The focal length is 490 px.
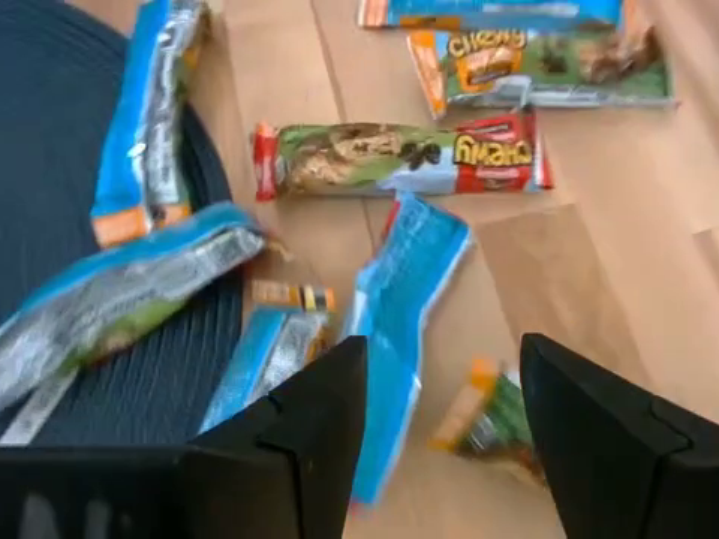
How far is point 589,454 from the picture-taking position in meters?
0.072

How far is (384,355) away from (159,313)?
0.274 feet

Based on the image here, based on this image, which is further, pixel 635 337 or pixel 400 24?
pixel 400 24

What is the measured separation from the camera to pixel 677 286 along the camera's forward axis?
186 millimetres

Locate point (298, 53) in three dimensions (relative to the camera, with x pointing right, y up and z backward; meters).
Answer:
(-0.029, 0.107, -0.243)

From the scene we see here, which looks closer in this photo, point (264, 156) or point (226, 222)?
point (226, 222)

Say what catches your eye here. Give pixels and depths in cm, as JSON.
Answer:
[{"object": "blue bar", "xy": [403, 306], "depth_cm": 16.7}]

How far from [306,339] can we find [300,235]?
5.4 cm

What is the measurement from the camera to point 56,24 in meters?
0.258

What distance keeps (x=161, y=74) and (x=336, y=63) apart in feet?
0.261

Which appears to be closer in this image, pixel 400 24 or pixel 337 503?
pixel 337 503

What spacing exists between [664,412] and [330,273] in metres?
0.145

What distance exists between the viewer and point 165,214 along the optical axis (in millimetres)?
193

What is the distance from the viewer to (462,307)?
0.189m

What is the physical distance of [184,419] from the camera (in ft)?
0.588

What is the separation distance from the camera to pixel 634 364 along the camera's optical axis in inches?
6.93

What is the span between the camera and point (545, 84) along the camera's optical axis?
0.210 meters

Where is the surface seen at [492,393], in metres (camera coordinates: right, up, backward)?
(0.047, -0.044, -0.169)
